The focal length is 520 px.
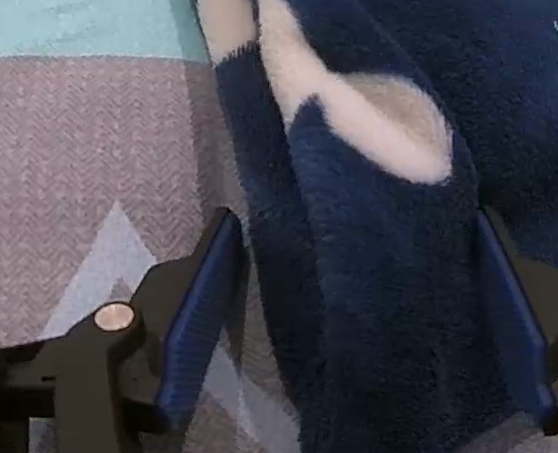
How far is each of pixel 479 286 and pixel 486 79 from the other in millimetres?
50

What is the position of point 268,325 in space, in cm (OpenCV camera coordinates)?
(-0.3, 2.2, 11.3)

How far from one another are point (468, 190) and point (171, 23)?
10.3 centimetres

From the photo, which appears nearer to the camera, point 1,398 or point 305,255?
point 1,398

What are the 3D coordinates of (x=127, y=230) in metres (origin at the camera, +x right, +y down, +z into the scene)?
(-0.036, 0.002, 0.120)

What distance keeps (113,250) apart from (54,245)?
1.5 cm

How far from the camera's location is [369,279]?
0.09 meters

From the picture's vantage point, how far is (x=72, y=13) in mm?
148

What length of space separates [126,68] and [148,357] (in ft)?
0.30

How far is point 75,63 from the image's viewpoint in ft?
0.46

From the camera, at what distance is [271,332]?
112 mm

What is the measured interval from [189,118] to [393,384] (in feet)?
0.28

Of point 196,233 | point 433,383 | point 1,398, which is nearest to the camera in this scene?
point 1,398

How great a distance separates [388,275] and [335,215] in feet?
0.05

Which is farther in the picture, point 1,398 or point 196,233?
point 196,233

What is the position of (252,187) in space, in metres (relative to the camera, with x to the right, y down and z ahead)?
(-0.006, -0.009, 0.118)

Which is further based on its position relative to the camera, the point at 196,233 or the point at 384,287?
the point at 196,233

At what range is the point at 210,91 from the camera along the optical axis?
5.52 inches

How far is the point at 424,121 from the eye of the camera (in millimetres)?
104

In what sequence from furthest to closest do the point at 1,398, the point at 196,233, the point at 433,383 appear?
the point at 196,233, the point at 433,383, the point at 1,398

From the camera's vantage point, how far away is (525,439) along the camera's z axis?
0.377ft

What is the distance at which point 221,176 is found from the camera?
0.13 metres

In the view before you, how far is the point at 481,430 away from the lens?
107 millimetres
